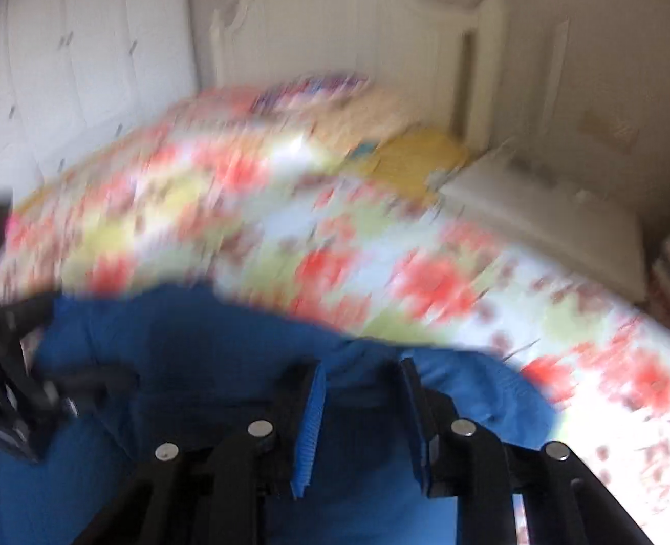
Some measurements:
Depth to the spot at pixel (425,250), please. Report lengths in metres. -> approximately 0.302m
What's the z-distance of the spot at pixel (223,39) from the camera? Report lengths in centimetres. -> approximately 130.6cm
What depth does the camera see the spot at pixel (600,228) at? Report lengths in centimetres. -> approximately 55.4cm
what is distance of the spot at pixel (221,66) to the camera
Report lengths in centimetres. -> approximately 145.1cm
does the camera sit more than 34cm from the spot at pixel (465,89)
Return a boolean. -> true
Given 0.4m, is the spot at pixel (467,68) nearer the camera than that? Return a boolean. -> false
